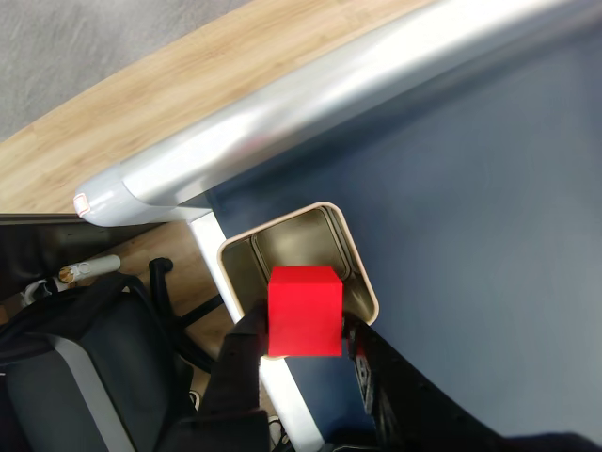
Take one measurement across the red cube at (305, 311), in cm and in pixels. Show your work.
True size ≈ 3.6 cm
Endpoints: (268, 311), (341, 311)
Apparent size = 341 - 268 = 73 px
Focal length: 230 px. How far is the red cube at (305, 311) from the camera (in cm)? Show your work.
Distance from the camera = focal length × true size / apparent size = 230 × 3.6 / 73 = 11.3 cm
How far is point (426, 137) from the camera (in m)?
0.181
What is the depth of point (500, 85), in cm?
17.4
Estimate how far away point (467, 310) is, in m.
0.210
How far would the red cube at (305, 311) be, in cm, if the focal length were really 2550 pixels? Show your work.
Distance from the camera = focal length × true size / apparent size = 2550 × 3.6 / 73 = 125.8 cm
